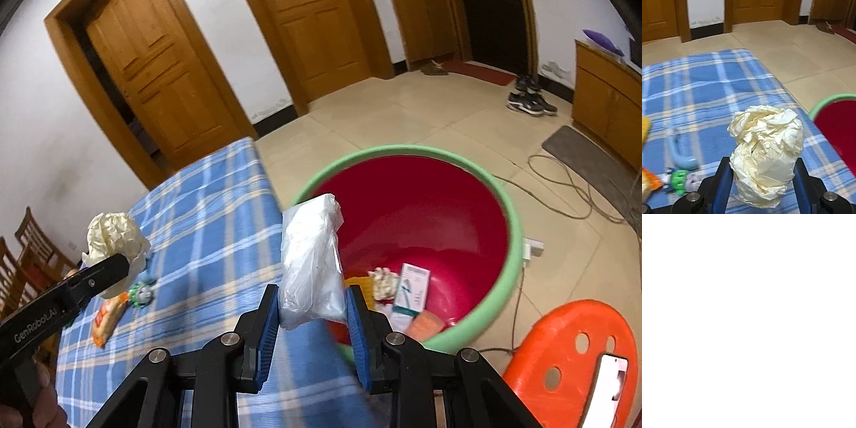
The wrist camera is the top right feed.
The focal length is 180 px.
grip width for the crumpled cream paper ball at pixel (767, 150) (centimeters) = 4.3
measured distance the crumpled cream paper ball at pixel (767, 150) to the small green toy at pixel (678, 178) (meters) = 0.124
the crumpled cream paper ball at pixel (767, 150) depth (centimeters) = 10.1
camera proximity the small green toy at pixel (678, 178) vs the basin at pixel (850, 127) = small green toy
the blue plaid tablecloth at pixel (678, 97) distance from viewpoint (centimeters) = 27.3
